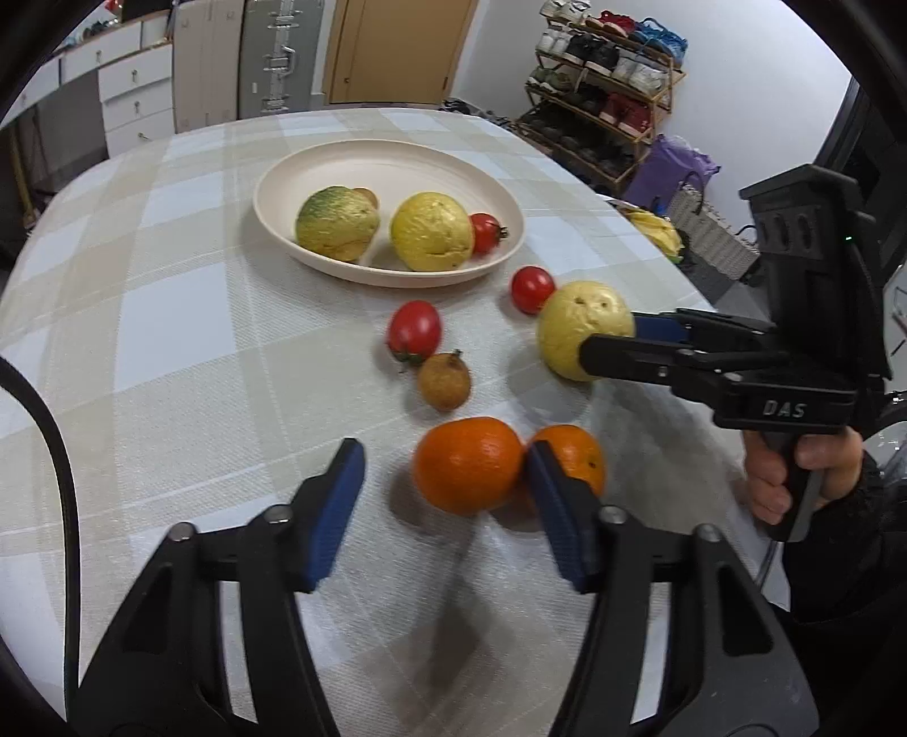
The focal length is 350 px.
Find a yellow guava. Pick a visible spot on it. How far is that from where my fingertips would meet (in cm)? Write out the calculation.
Where the fingertips would meet: pixel (443, 445), depth ≈ 13.1 cm
Yellow guava: pixel (432, 238), depth ≈ 17.9 cm
Forward = object depth - fingertip depth = 17.9 - 13.1 = 4.8 cm
Right of the fingertips ≈ -0.6 cm
Down from the fingertips ≈ -9.7 cm
Distance = √(forward² + right² + down²) = √(4.8² + (-0.6)² + (-9.7)²) = 10.8 cm
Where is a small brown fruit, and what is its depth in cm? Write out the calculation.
Pixel: (444, 381)
Opposite edges: (432, 354), (457, 409)
Apparent size = √((457 - 432)² + (409 - 354)²) = 60 px
Real size ≈ 2.6 cm
Distance from the camera = focal length · real size / apparent size = 350 · 2.6 / 60 = 15.2 cm
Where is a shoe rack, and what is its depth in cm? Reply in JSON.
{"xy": [601, 108], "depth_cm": 110.6}
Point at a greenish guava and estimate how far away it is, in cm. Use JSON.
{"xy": [336, 223], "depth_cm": 16.5}
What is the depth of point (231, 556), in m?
0.06
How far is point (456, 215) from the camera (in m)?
0.18
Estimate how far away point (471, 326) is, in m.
0.20
